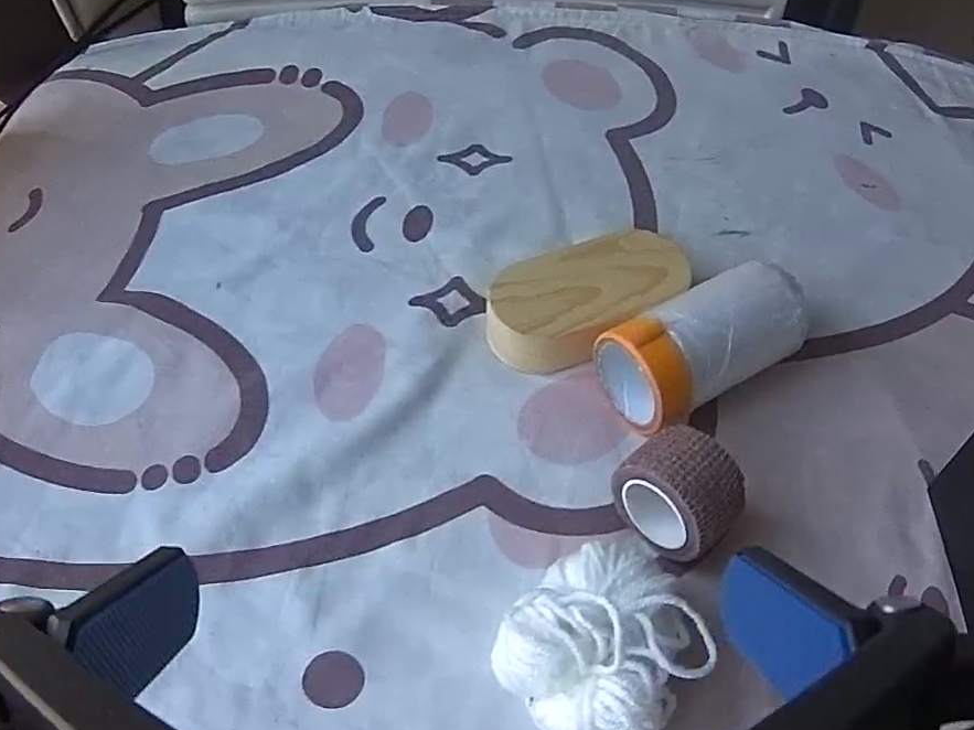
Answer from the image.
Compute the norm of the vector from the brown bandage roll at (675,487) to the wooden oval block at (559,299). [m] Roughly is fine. The distance of the brown bandage roll at (675,487) from the wooden oval block at (559,299) is about 0.10 m.
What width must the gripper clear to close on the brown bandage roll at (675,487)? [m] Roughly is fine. In reality, the brown bandage roll at (675,487) is 0.04 m wide.
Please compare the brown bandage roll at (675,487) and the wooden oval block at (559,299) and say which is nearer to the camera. In the depth comparison of the brown bandage roll at (675,487) and the wooden oval block at (559,299), the closer one is the brown bandage roll.
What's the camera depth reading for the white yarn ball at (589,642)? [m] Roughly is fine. Measured from the camera, the white yarn ball at (589,642) is 0.23 m away.
